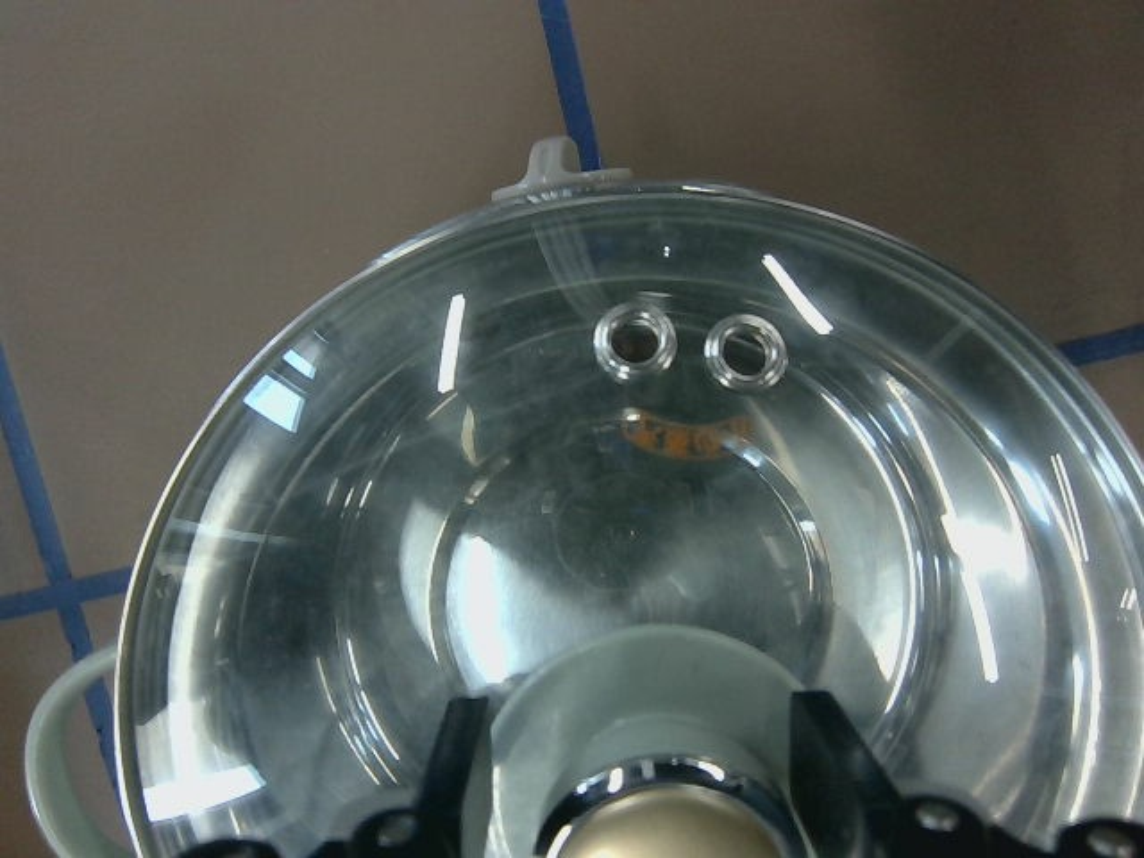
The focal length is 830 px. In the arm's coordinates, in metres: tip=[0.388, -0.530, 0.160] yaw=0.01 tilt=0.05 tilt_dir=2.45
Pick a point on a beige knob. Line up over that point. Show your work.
Beige knob: pixel (676, 821)
Where the gripper would land: (638, 734)
Offset right in the picture ~ 0.006 m
Offset up in the picture ~ -0.003 m
Picture right, in the arm's axes = (cos(yaw), sin(yaw)) = (cos(0.01), sin(0.01)) = (1.000, 0.010)
Picture up, in the arm's axes = (-sin(yaw), cos(yaw)) = (-0.010, 1.000)
Move = offset right * picture right + offset up * picture up = 0.006 * (1.000, 0.010) + (-0.003) * (-0.010, 1.000) = (0.006, -0.003) m
New position = tip + move = (0.388, -0.530) + (0.006, -0.003) = (0.394, -0.533) m
Length of the move = sqrt(0.006**2 + (-0.003)**2) = 0.007 m
Lined up to begin with (within 0.02 m)? 0.007 < 0.02, so yes
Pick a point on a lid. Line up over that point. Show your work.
Lid: pixel (585, 415)
Where the gripper would land: (638, 734)
Offset right in the picture ~ -0.012 m
Offset up in the picture ~ 0.056 m
Picture right, in the arm's axes = (cos(yaw), sin(yaw)) = (cos(0.01), sin(0.01)) = (1.000, 0.010)
Picture up, in the arm's axes = (-sin(yaw), cos(yaw)) = (-0.010, 1.000)
Move = offset right * picture right + offset up * picture up = -0.012 * (1.000, 0.010) + 0.056 * (-0.010, 1.000) = (-0.013, 0.056) m
New position = tip + move = (0.388, -0.530) + (-0.013, 0.056) = (0.375, -0.474) m
Length of the move = sqrt((-0.013)**2 + 0.056**2) = 0.057 m
Lined up to begin with (within 0.02 m)? 0.057 >= 0.02, so no
